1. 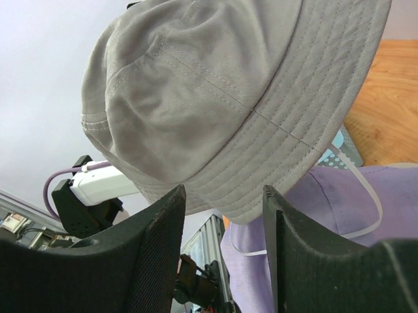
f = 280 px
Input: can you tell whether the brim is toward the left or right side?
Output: right
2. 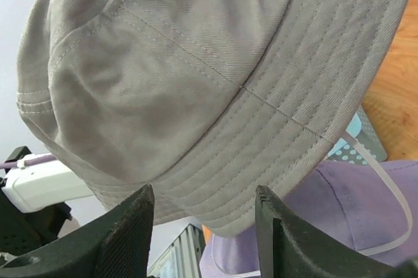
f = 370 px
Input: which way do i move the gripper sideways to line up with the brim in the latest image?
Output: right
